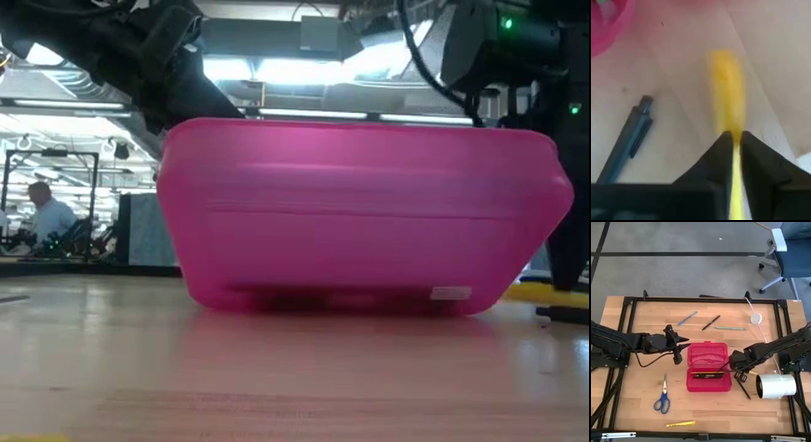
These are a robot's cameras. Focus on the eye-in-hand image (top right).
Operator: The black pen seen at (628, 143) relative to the end effector axis, up/down, as seen from the wrist camera? Answer in metres. Roughly is fine. Use a full sentence.
Robot: To bring the jaws onto the black pen seen at (628, 143) vertically in the wrist view, the gripper should travel 0.01 m down.
Operator: lateral offset of the black pen seen at (628, 143) from the gripper fingers? Answer in metres. Roughly is fine. Use a full sentence.
Robot: The side-to-side move that centers the gripper on the black pen seen at (628, 143) is 0.06 m to the left.
